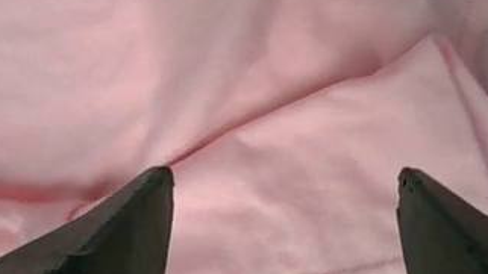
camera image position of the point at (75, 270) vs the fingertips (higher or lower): lower
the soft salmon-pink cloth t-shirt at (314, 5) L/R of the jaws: right
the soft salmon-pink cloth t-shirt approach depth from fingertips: 0.08 m
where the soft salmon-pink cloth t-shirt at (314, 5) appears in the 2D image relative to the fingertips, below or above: above
